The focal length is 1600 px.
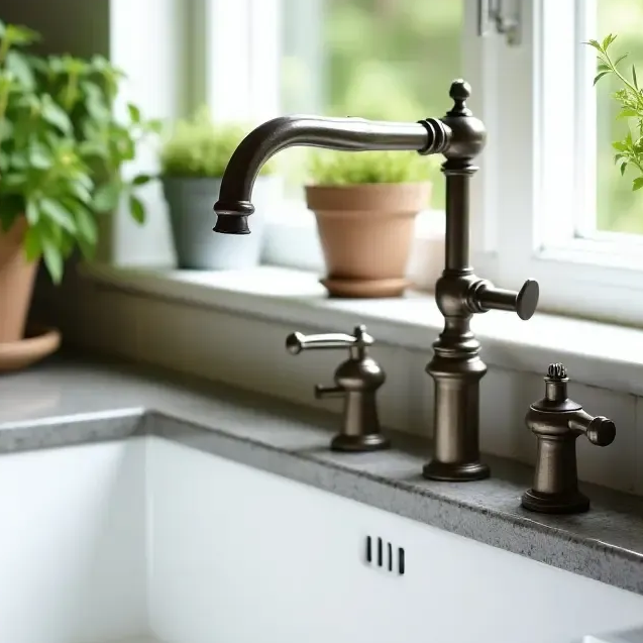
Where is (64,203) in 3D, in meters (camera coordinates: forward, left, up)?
(2.02, 0.33, 0.15)

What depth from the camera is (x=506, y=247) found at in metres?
1.80

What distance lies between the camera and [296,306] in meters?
1.88

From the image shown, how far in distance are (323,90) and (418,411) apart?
2.09 feet

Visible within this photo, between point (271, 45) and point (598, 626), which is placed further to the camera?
point (271, 45)

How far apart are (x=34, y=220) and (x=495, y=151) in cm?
58

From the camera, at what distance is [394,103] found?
2028mm

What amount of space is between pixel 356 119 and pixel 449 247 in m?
0.18

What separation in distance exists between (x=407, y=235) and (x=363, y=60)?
31cm

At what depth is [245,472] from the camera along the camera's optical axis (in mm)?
1686

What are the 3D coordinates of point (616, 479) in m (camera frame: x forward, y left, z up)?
(1.46, -0.27, -0.14)

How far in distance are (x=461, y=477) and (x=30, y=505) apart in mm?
557

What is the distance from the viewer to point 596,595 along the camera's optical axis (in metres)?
1.27

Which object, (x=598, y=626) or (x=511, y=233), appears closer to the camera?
(x=598, y=626)

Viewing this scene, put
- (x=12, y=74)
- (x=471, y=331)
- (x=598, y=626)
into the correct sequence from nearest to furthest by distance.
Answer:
(x=598, y=626), (x=471, y=331), (x=12, y=74)

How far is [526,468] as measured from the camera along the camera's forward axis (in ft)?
5.03

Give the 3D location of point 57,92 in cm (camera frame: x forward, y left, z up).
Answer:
(216, 36, 31)

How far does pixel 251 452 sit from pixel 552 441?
409mm

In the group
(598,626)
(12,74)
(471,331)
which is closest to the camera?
(598,626)

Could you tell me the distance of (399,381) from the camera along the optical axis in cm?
173

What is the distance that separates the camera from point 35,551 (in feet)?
5.92

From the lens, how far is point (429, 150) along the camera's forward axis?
1447 mm
